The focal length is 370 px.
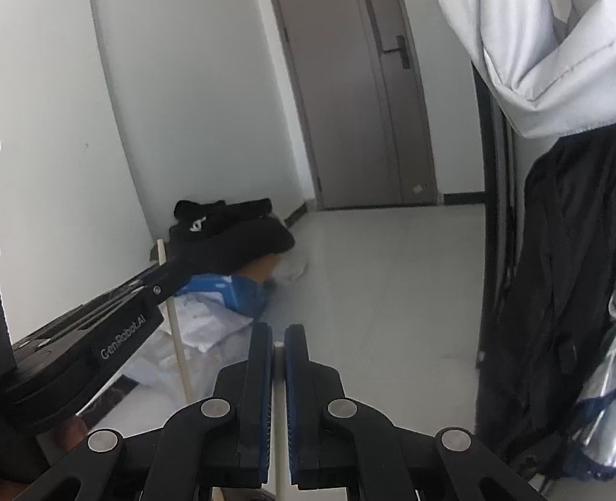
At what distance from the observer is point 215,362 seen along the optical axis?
1.086 metres

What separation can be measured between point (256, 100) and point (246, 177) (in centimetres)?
50.1

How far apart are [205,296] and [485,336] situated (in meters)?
0.966

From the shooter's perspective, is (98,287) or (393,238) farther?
(393,238)

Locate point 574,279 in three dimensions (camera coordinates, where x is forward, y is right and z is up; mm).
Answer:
(250, 227, -26)

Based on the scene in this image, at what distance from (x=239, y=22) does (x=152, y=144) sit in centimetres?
108.3

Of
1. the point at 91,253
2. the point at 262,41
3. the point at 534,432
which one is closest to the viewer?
the point at 534,432

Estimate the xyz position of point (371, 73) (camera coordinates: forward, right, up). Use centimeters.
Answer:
(207.9, 41.4, 109.9)

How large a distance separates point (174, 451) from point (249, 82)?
2166 mm

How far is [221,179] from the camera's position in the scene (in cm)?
174.1

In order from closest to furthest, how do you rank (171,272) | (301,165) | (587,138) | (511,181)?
(171,272)
(587,138)
(511,181)
(301,165)

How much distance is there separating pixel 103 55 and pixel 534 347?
4.737 feet

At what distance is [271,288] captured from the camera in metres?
1.657

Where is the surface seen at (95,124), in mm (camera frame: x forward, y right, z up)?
(1026, -705, 422)

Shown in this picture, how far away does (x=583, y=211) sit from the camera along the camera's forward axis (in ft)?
0.809

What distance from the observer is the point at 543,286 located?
0.265 meters

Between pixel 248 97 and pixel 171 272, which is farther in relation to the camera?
pixel 248 97

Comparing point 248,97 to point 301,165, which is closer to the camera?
point 248,97

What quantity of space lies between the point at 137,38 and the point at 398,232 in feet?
5.372

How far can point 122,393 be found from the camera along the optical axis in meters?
1.096

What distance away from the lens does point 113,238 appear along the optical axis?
1120mm

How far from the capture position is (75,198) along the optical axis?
3.190 feet

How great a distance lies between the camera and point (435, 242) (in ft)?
5.998
